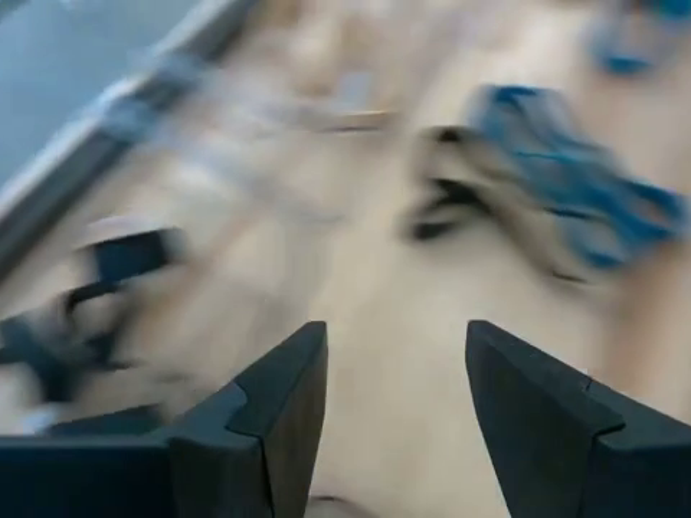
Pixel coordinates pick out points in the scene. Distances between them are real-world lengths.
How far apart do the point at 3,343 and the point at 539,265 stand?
0.313 metres

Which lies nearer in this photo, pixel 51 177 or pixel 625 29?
pixel 51 177

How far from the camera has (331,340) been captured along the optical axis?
268mm

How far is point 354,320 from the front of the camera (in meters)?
0.274

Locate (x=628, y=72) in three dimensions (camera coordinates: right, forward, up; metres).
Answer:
(0.233, 0.374, 0.154)

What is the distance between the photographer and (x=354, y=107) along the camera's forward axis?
326mm

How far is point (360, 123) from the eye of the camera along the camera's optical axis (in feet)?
1.058

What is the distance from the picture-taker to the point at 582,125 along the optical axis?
0.348m

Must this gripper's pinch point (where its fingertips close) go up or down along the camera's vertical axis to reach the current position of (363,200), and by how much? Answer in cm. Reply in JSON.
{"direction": "up", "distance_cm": 5.8}

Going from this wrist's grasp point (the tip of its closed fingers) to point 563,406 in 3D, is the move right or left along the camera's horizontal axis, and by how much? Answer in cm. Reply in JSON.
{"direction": "right", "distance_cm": 1.8}

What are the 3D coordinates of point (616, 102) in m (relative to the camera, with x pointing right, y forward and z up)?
(0.215, 0.360, 0.124)

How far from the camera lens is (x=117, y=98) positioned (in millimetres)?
304

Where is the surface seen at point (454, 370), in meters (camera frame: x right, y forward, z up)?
(0.063, 0.266, -0.064)

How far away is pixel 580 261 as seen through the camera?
0.299 metres

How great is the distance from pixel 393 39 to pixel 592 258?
225 millimetres

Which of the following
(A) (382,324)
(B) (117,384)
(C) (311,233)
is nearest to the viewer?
(B) (117,384)

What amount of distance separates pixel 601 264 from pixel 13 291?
0.354 meters

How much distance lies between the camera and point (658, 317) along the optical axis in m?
0.288

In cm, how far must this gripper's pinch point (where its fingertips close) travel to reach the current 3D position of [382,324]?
16.7

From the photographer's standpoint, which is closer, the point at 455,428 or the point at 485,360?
the point at 485,360

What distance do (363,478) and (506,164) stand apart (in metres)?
0.223

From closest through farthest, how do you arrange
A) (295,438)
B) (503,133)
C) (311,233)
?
1. (295,438)
2. (311,233)
3. (503,133)

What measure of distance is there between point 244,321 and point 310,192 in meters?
0.095

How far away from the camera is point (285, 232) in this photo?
294mm

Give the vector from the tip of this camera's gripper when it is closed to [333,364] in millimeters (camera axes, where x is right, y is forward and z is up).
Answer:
(-20, 154, -40)

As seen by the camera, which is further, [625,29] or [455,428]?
[625,29]

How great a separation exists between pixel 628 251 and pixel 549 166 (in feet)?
0.254
